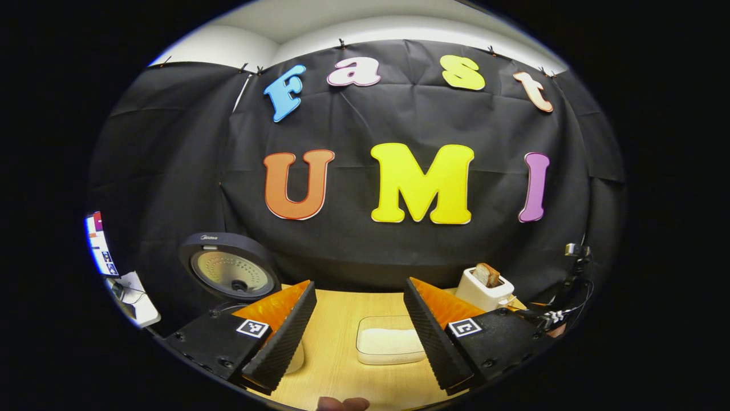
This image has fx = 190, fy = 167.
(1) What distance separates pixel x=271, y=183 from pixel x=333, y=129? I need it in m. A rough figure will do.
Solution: around 0.35m
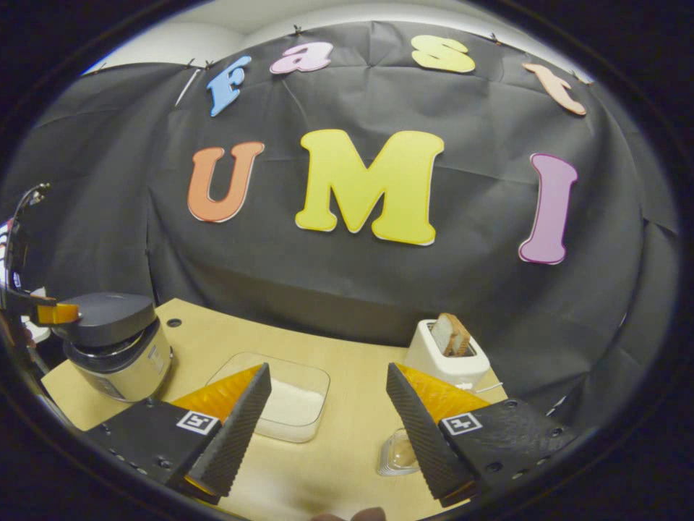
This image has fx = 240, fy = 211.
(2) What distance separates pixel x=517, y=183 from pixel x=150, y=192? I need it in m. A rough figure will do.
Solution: around 1.33m
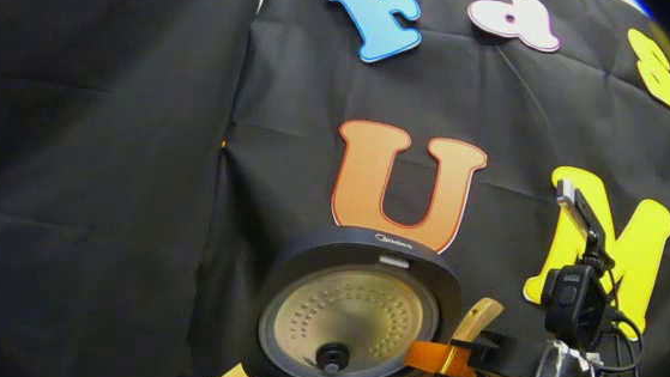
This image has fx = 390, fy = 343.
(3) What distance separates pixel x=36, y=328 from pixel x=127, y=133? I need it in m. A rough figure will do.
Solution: around 0.55m
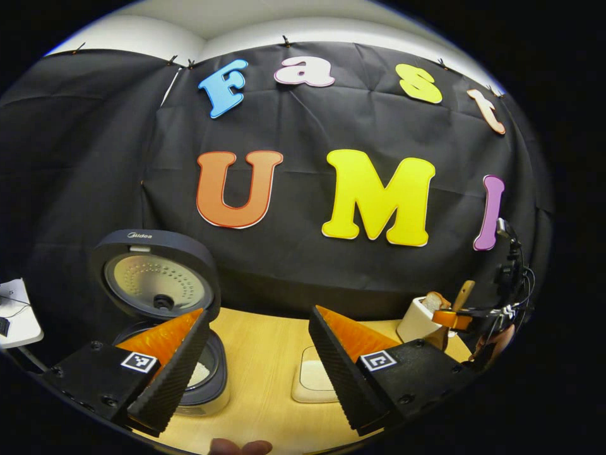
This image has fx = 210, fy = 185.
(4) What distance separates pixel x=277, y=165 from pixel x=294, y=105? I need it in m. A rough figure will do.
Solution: around 0.26m
